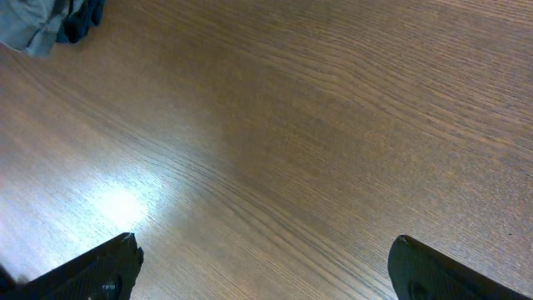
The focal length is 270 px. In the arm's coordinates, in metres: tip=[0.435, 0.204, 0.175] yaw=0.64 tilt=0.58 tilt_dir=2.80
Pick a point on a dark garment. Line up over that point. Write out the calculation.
Dark garment: pixel (84, 20)
Where the gripper would land: (328, 192)
Offset right in the picture ~ -0.326 m
Offset up in the picture ~ 0.222 m
Picture right, in the arm's axes = (cos(yaw), sin(yaw)) = (cos(0.64), sin(0.64)) = (0.802, 0.597)
Picture up, in the arm's axes = (-sin(yaw), cos(yaw)) = (-0.597, 0.802)
Move = offset right * picture right + offset up * picture up = -0.326 * (0.802, 0.597) + 0.222 * (-0.597, 0.802) = (-0.394, -0.017) m
Target = tip + move = (0.435, 0.204) + (-0.394, -0.017) = (0.041, 0.187) m
Distance to move = sqrt((-0.394)**2 + (-0.017)**2) = 0.394 m
Lined up already (within 0.02 m)? 0.394 >= 0.02, so no
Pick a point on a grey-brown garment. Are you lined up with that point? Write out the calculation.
Grey-brown garment: pixel (32, 17)
Where the gripper would land: (328, 192)
Offset right in the picture ~ -0.341 m
Offset up in the picture ~ 0.202 m
Picture right, in the arm's axes = (cos(yaw), sin(yaw)) = (cos(0.64), sin(0.64)) = (0.802, 0.597)
Picture up, in the arm's axes = (-sin(yaw), cos(yaw)) = (-0.597, 0.802)
Move = offset right * picture right + offset up * picture up = -0.341 * (0.802, 0.597) + 0.202 * (-0.597, 0.802) = (-0.394, -0.042) m
Target = tip + move = (0.435, 0.204) + (-0.394, -0.042) = (0.041, 0.162) m
Distance to move = sqrt((-0.394)**2 + (-0.042)**2) = 0.396 m
Lined up (within 0.02 m)? 0.396 >= 0.02, so no
